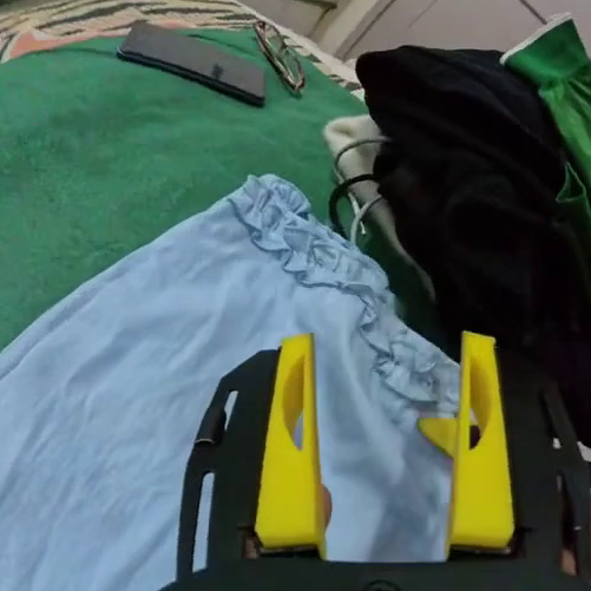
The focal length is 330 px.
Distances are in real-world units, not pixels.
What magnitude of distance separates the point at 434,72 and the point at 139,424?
333 mm

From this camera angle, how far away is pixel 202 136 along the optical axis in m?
0.31

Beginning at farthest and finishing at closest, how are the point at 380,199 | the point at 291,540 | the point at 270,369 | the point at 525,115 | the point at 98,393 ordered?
1. the point at 380,199
2. the point at 525,115
3. the point at 98,393
4. the point at 270,369
5. the point at 291,540

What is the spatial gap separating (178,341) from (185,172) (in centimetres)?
15.5

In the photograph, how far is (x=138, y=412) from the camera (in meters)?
0.16

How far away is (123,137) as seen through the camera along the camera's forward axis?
264mm

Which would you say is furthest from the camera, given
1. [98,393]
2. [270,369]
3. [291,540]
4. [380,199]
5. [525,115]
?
[380,199]

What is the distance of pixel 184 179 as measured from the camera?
0.886 ft

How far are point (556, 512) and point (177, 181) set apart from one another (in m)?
0.30

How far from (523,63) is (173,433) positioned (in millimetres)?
470

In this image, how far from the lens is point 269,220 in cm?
26.8

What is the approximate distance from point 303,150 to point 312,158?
14 mm

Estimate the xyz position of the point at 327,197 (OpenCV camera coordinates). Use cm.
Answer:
(3.0, -10.2, 34.4)

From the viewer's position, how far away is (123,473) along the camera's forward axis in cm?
13.8

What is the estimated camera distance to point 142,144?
269 mm

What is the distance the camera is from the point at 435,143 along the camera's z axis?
242mm

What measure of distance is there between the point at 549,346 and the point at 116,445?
0.996 ft

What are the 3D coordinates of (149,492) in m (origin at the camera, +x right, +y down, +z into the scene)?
(-0.076, 0.088, 0.137)

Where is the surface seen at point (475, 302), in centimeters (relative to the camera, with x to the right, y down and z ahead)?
(14.5, 0.3, 24.3)

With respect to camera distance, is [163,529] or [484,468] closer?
[484,468]

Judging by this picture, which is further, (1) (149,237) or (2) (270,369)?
(1) (149,237)

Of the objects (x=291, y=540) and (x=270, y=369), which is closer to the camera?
(x=291, y=540)

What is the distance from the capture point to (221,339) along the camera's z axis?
20.2 cm
